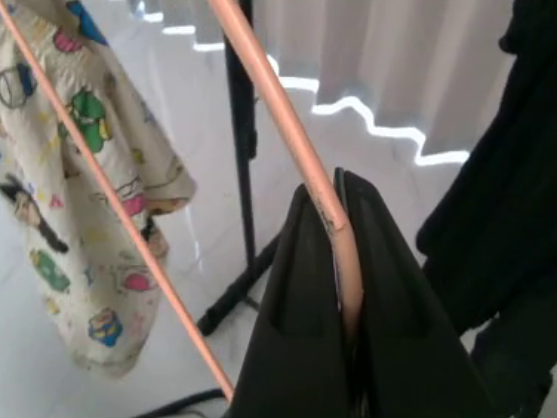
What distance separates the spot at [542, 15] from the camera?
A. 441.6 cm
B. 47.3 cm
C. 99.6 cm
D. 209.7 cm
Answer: B
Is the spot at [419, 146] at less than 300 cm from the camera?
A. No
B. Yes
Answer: B
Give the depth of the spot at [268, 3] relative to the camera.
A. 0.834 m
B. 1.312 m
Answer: B
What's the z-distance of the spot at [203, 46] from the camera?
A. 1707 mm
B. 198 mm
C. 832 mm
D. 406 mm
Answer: A
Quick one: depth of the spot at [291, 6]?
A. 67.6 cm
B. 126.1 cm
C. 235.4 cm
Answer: B
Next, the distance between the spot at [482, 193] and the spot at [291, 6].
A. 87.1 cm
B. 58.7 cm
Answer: A
